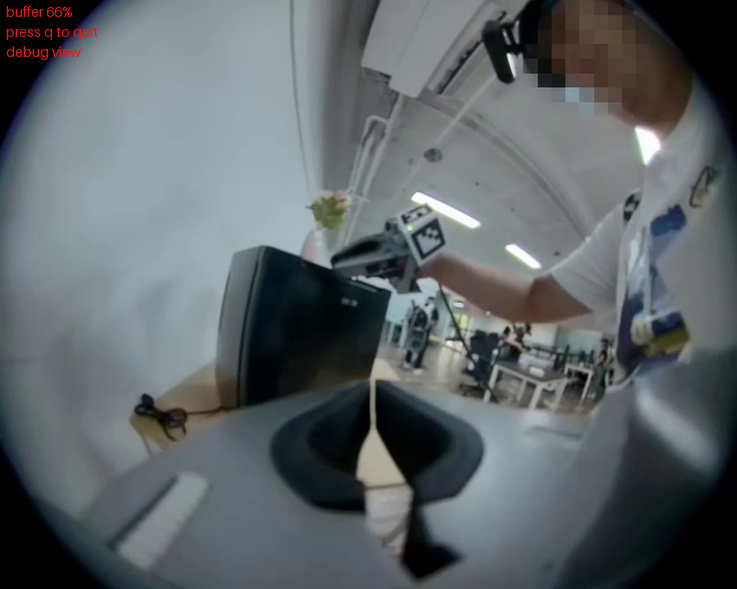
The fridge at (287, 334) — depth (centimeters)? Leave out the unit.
30.5
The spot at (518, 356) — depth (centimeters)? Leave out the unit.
235.4
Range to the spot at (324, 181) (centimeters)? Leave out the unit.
214.8
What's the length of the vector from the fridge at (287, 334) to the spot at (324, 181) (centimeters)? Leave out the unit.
254.0
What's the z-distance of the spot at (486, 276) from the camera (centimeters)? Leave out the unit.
27.9
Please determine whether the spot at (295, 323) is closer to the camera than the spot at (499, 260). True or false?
true
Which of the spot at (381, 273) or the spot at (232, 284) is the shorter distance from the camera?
spot at (381, 273)
